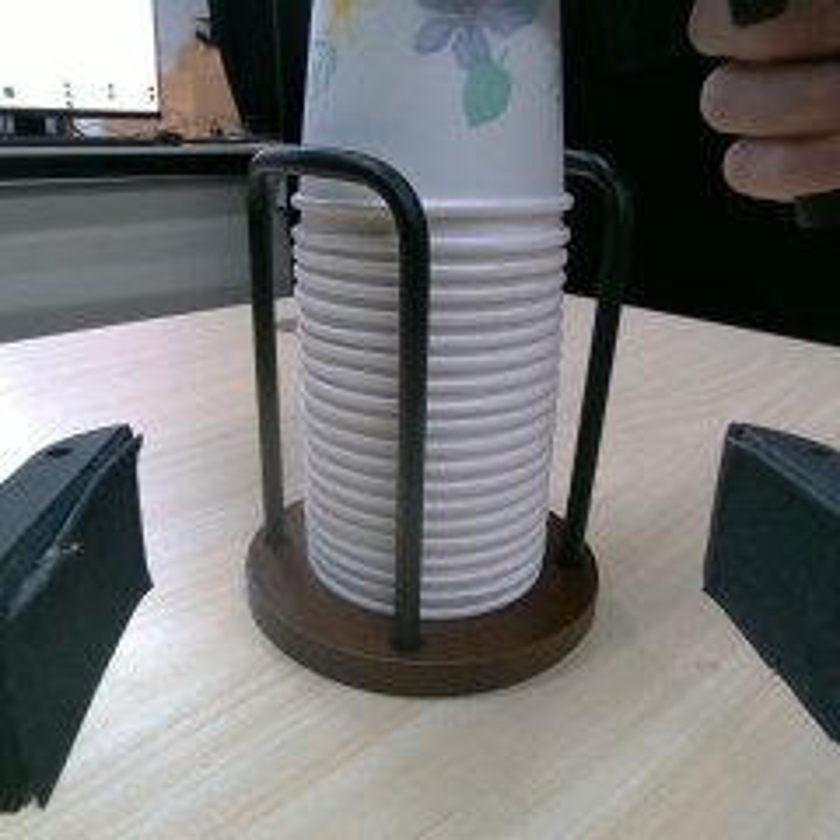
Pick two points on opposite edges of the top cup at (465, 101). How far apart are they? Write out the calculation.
Real size ~ 6.1 cm
Endpoints: (306, 101), (561, 101)
Size in pixels = 561 - 306 = 255 px
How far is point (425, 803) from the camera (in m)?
0.163
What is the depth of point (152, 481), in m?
0.309
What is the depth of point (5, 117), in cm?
171.2
